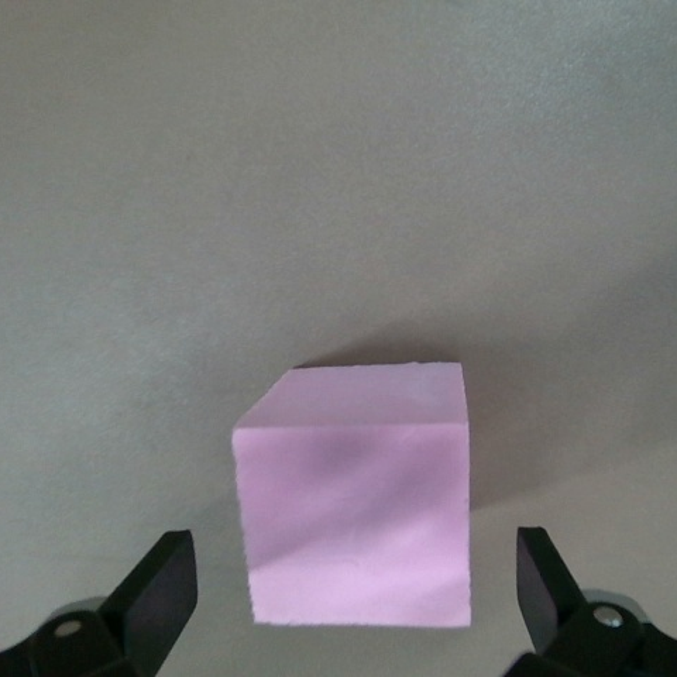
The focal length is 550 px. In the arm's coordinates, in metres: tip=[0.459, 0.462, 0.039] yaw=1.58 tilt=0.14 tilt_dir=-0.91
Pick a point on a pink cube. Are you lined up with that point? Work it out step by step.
Pink cube: at (357, 494)
Spot straight below the gripper: (356, 539)
Gap right in the image ≈ 0.004 m
Gap up in the image ≈ 0.027 m
Image right, in the arm's axes = (cos(yaw), sin(yaw)) = (cos(1.58), sin(1.58)) = (-0.009, 1.000)
Image up, in the arm's axes = (-sin(yaw), cos(yaw)) = (-1.000, -0.009)
Move = gap right × image right + gap up × image up = 0.004 × (-0.009, 1.000) + 0.027 × (-1.000, -0.009) = (-0.027, 0.004) m
Goal = tip + move = (0.459, 0.462) + (-0.027, 0.004) = (0.432, 0.466) m
Length of the move = √((-0.027)² + 0.004²) = 0.027 m
Lined up (within 0.02 m)? 0.027 ≥ 0.02, so no
